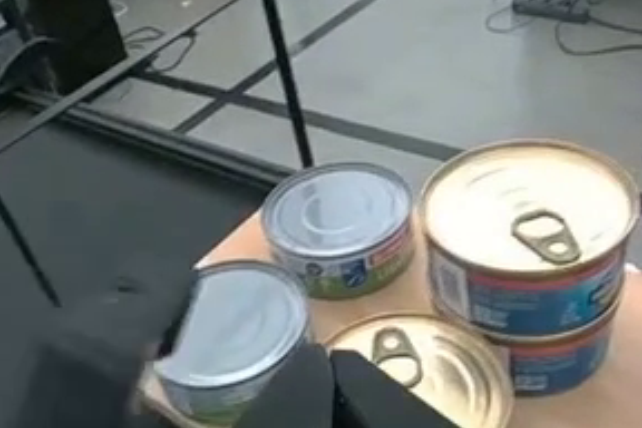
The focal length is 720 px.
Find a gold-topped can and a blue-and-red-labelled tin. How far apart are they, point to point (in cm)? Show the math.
Gold-topped can: pixel (435, 357), depth ≈ 30.0 cm
Blue-and-red-labelled tin: pixel (531, 199), depth ≈ 30.1 cm
Gap in the image plane ≈ 7.7 cm
Depth gap = 30.1 - 30.0 = 0.1 cm
Straight-line distance = √(gap in the image plane² + depth gap²) = √(7.7² + 0.1²) = 7.7 cm
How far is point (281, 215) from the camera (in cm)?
41.5
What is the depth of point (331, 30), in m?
2.85
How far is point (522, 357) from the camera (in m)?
0.31
